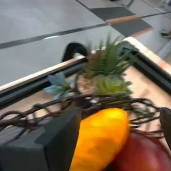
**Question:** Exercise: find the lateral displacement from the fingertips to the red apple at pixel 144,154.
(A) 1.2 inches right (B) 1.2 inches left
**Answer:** (A) 1.2 inches right

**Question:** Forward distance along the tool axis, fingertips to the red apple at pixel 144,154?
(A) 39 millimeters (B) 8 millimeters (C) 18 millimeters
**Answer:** (A) 39 millimeters

